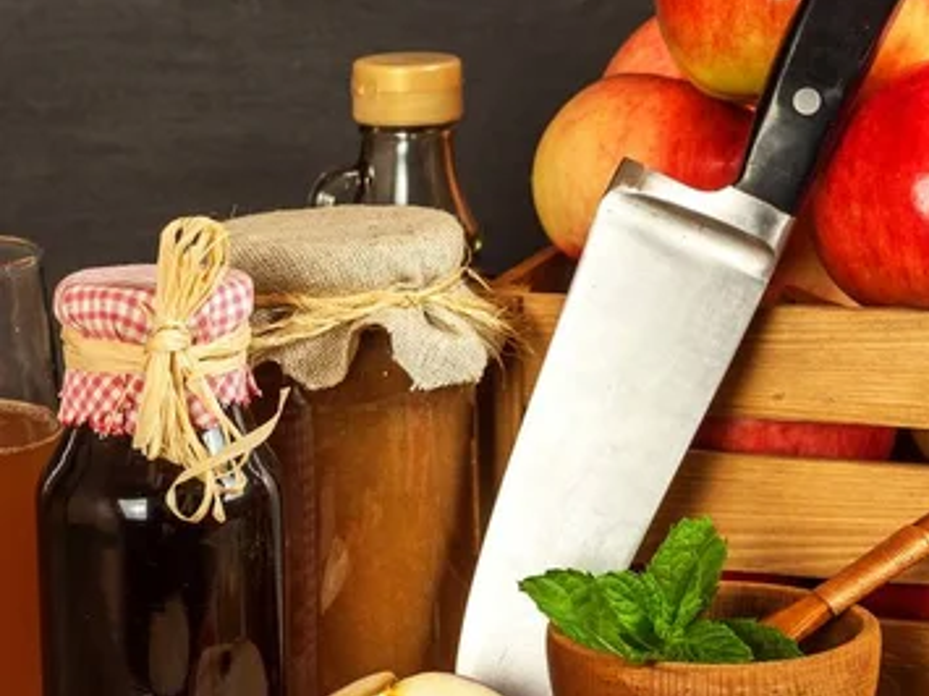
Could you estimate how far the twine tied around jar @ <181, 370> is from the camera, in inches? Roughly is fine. 39 in.
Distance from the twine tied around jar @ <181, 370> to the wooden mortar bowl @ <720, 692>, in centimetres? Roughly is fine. 16 cm.
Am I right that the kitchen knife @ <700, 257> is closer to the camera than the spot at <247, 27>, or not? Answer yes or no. Yes.
